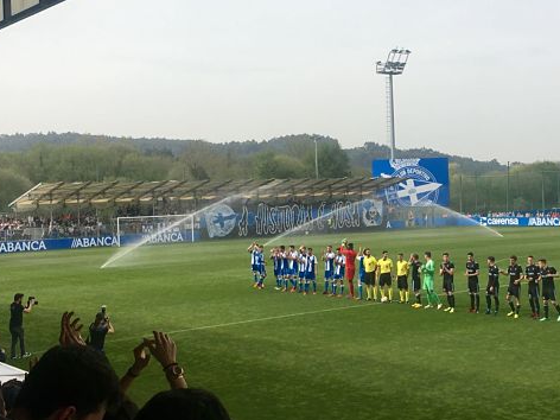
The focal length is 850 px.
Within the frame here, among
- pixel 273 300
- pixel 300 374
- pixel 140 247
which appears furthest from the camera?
pixel 140 247

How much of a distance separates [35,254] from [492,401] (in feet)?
140

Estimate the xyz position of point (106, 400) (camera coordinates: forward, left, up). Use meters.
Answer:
(2.59, 0.53, -0.58)

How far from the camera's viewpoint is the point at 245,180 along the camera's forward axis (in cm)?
6841

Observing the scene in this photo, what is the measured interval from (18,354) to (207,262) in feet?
77.4

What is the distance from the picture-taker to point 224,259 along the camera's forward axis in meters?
42.4

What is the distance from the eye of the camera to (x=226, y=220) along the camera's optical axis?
213ft

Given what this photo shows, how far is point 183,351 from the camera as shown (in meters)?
17.1

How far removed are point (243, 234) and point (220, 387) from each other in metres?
51.4

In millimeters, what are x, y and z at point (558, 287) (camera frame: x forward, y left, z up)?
(26234, -8739, -2439)

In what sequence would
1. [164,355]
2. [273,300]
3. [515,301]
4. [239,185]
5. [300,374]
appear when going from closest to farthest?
1. [164,355]
2. [300,374]
3. [515,301]
4. [273,300]
5. [239,185]

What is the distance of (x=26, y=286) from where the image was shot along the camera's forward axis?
31.8m

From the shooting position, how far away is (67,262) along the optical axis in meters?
43.3

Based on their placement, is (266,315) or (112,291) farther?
(112,291)

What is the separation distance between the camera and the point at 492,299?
2419cm

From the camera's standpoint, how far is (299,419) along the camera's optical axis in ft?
37.0

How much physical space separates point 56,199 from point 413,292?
139 ft

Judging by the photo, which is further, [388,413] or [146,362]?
[388,413]

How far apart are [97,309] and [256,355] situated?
9.63 meters

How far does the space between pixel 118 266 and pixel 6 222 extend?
25.2 meters

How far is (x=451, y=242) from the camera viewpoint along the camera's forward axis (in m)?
51.0

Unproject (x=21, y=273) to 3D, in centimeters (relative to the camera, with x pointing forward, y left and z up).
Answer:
(3746, 1131, -279)

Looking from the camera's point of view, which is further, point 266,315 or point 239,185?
point 239,185
